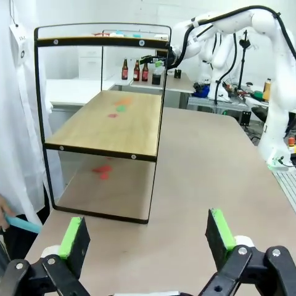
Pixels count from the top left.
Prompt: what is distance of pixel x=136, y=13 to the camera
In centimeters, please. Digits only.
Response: 286.2

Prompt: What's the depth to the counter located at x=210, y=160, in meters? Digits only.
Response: 0.694

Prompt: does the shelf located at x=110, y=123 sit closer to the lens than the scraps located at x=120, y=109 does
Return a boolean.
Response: true

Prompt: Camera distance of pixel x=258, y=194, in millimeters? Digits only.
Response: 555

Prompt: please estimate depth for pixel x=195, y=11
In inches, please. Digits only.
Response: 111.2

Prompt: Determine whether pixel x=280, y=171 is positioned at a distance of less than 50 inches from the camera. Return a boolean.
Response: true

